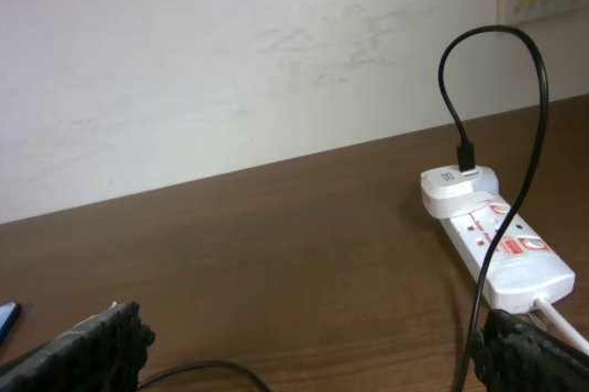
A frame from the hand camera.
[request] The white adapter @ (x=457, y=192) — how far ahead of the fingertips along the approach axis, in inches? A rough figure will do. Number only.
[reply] 10
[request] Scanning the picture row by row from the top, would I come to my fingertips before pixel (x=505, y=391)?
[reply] yes
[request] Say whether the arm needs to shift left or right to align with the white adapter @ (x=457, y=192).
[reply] right
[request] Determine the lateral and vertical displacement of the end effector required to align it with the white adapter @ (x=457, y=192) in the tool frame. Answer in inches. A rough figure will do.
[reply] 5 to the right; 3 down
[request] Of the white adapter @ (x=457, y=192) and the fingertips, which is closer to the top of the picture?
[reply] the white adapter @ (x=457, y=192)
